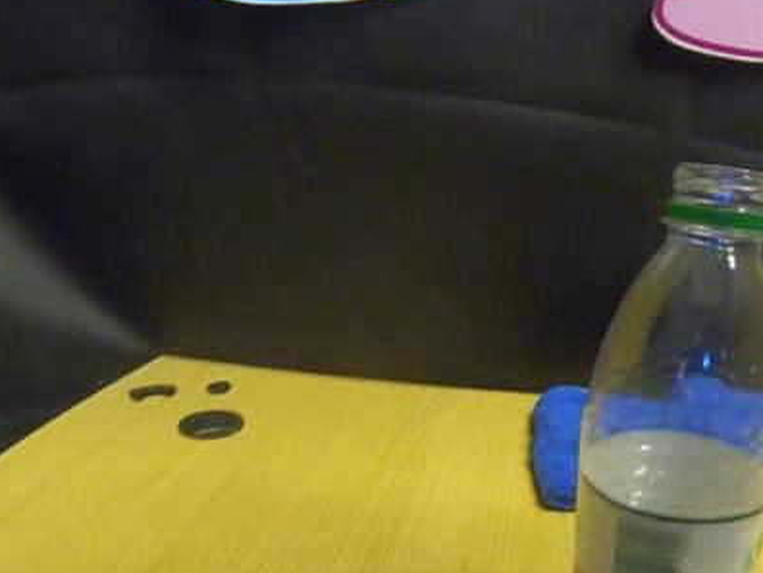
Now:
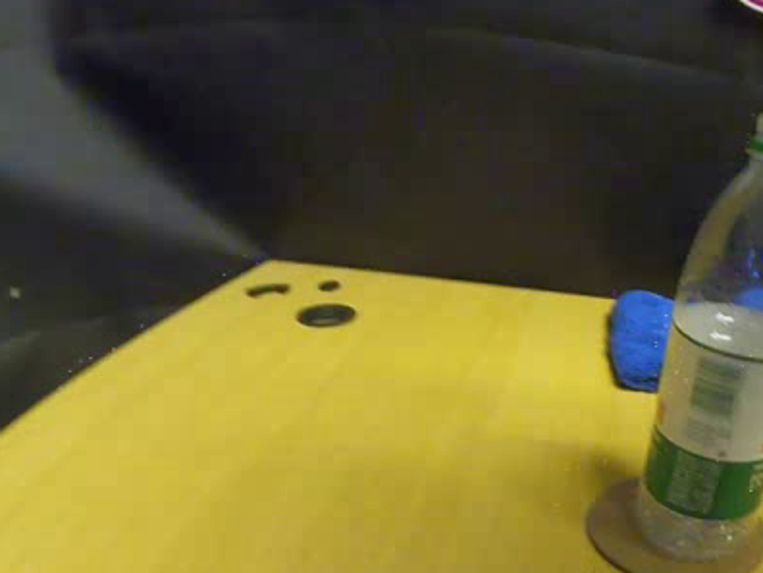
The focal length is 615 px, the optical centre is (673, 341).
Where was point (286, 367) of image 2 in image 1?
[173, 479]
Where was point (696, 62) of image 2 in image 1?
[617, 113]
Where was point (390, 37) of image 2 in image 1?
[273, 95]
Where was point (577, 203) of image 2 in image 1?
[486, 282]
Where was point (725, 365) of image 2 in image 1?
[655, 531]
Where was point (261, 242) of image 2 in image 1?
[147, 334]
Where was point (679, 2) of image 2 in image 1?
[596, 43]
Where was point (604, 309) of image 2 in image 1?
[525, 409]
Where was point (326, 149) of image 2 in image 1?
[210, 226]
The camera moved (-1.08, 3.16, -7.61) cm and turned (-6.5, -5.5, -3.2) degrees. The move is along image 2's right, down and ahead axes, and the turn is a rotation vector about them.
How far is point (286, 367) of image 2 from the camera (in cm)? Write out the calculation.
Same point in image 1: (173, 479)
Lens distortion: too large to triangulate
Estimated depth ~ 42.4 cm
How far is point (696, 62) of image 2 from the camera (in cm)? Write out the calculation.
Same point in image 1: (617, 113)
Lens distortion: too large to triangulate
Estimated depth ~ 50.0 cm
